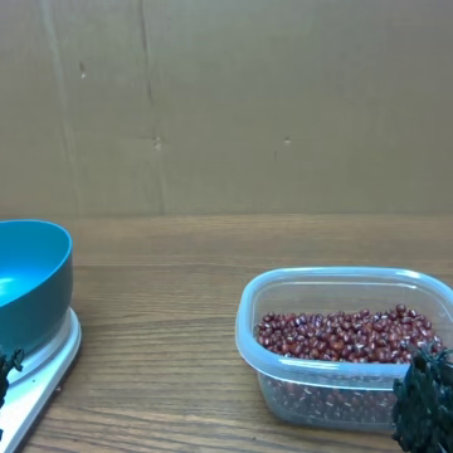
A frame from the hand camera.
pre-approach fingertip alignment for the white scale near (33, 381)	14 cm to the left and 18 cm down
the white scale forward separation from the fingertips along the approach axis	17 cm
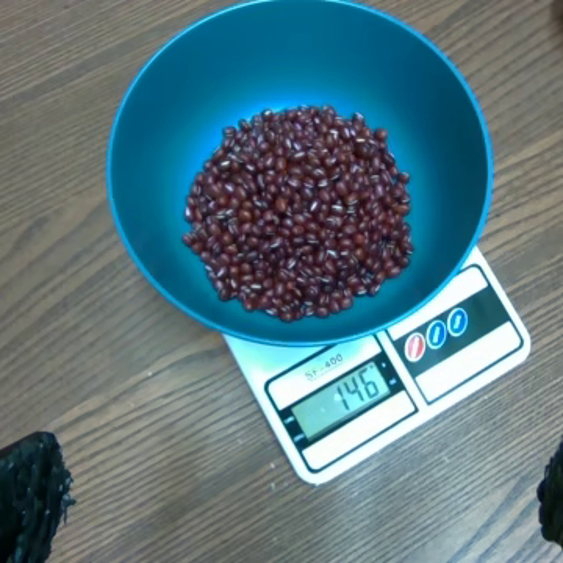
pre-approach fingertip alignment for the blue bowl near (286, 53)	1 cm to the left and 6 cm up
the blue bowl forward separation from the fingertips along the approach axis	22 cm
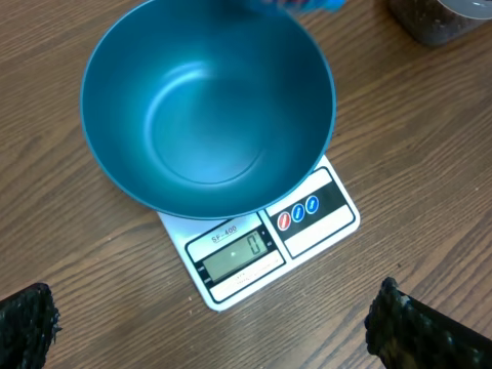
the scale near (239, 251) forward separation from the fingertips along the approach axis	15 cm
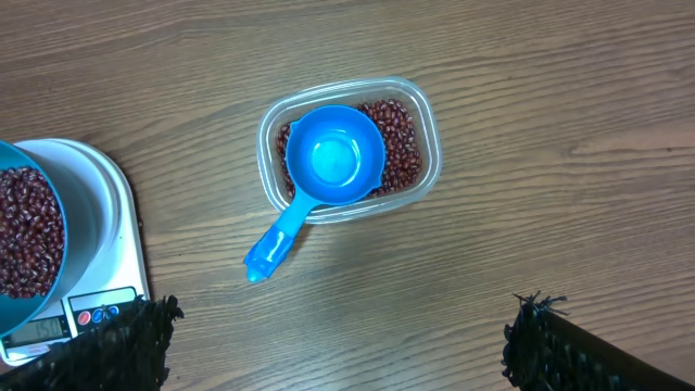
the round blue bowl near (61, 185) forward separation from the fingertips along the approach axis	19 cm
